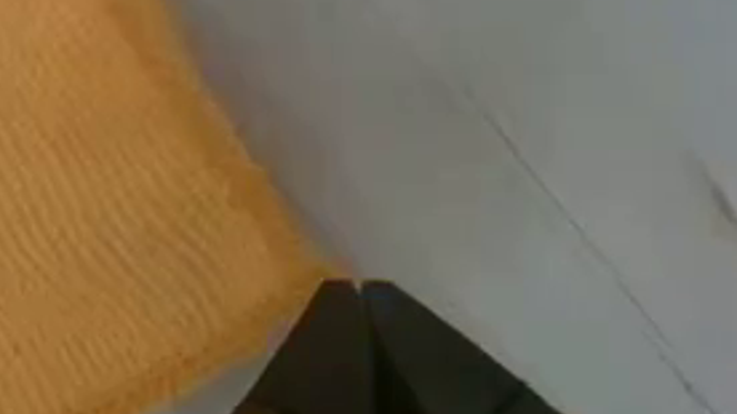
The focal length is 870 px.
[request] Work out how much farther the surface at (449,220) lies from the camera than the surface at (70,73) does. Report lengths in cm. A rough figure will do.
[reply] ~2cm.
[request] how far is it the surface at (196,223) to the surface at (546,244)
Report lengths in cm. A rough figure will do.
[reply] ~5cm.
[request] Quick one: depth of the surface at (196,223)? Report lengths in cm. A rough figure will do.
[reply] ~12cm.
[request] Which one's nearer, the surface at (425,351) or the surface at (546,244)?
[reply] The surface at (425,351).
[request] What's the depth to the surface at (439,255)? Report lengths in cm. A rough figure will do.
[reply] ~13cm.
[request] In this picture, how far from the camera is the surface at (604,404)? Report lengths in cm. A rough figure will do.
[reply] ~15cm.
